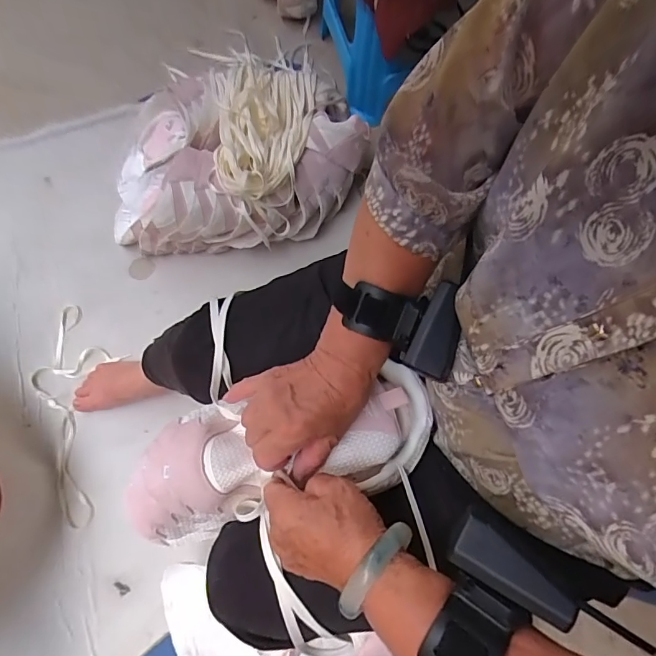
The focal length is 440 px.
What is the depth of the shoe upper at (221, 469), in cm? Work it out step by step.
Edge pixels: (126, 494), (432, 410)
True size ≈ 28.5 cm
Apparent size = √((432 - 126)² + (494 - 410)²) = 317 px
Depth = focal length × true size / apparent size = 440 × 28.5 / 317 = 39.6 cm
